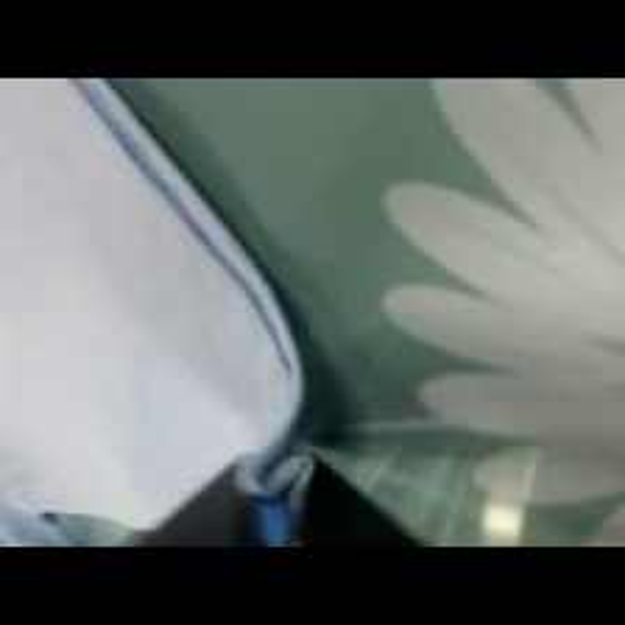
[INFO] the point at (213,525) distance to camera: 14 cm.
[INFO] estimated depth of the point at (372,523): 14 cm.
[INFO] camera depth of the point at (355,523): 14 cm.
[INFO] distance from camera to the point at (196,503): 15 cm.
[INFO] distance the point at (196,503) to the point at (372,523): 4 cm.
